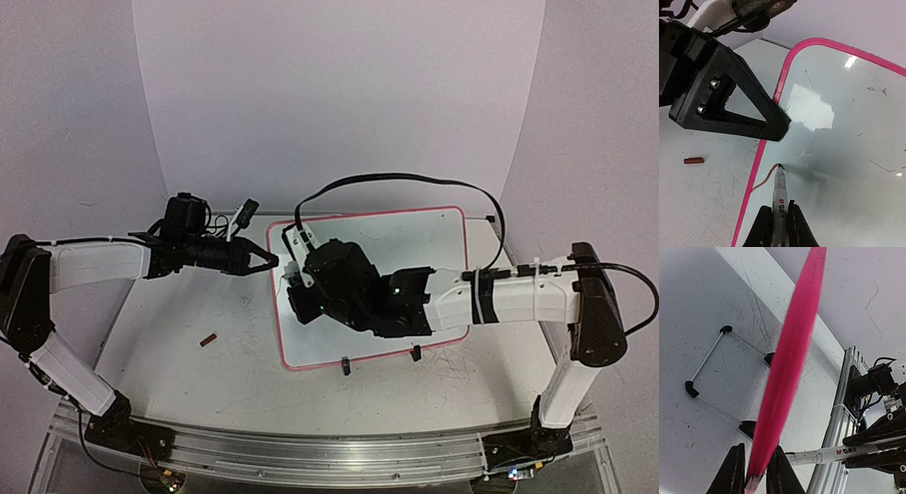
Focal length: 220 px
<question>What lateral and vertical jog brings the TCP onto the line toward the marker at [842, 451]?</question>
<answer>Right 2.1 inches; down 1.1 inches.</answer>
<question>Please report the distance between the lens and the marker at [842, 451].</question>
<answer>About 4.7 inches.</answer>
